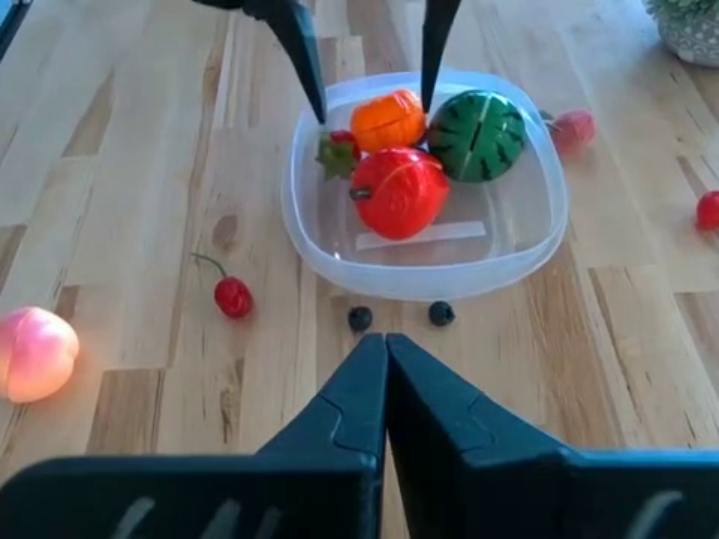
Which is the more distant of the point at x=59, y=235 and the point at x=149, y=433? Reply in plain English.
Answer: The point at x=59, y=235 is further away.
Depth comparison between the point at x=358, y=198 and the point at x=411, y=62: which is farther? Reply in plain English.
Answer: Farther: the point at x=411, y=62
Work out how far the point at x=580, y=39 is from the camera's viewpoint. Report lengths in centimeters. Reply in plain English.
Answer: I'd estimate 45.4 centimeters.
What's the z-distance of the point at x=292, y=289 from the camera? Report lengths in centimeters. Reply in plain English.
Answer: It's roughly 32.0 centimeters from the lens.
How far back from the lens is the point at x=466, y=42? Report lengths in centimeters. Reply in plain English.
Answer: Close to 46.0 centimeters.
